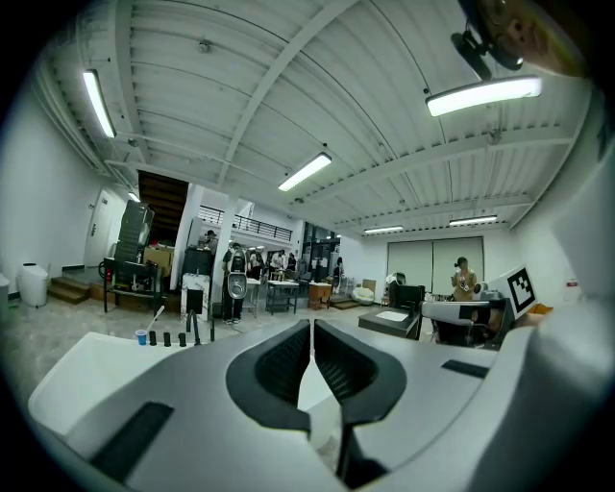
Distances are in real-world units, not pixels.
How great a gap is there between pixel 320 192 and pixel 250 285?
8.255ft

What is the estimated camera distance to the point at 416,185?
2.327 m

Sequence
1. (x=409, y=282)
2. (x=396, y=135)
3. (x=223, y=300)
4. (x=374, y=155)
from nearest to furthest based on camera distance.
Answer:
(x=396, y=135)
(x=374, y=155)
(x=223, y=300)
(x=409, y=282)

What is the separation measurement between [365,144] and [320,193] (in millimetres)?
1493

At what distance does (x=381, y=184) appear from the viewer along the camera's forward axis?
254.6 cm

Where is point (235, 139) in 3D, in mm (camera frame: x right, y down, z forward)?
(-999, -1454, 1568)

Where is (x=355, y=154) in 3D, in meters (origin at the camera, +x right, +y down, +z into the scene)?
(0.673, -1.408, 1.919)

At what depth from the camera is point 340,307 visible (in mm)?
4451

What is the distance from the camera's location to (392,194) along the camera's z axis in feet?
9.196

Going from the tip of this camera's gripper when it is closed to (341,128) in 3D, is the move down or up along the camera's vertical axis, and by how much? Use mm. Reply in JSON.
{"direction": "up", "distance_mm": 1554}

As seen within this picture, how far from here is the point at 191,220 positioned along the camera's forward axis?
3328mm

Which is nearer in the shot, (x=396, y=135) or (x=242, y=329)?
(x=396, y=135)

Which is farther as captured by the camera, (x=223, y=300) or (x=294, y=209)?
(x=294, y=209)

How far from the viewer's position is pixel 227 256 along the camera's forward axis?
2458mm

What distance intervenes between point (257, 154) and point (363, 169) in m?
1.817

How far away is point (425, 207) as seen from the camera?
2.985 meters

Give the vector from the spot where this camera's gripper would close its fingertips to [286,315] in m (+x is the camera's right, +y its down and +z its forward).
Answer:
(-0.574, 1.595, 3.201)

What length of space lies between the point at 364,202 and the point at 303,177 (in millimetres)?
1899

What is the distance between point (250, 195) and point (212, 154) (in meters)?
1.288

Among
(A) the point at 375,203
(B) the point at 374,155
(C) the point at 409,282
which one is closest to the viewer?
(B) the point at 374,155

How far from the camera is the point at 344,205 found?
368.3cm

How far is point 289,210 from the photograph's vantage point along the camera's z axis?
12.840 ft

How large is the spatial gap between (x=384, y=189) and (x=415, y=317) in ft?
7.943

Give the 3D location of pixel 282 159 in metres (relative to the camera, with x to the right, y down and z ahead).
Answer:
(-0.458, -1.494, 2.207)

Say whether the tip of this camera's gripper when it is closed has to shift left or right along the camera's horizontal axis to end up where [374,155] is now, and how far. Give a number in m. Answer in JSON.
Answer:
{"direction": "right", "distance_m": 0.950}

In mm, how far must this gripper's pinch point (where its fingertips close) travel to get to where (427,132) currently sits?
2335
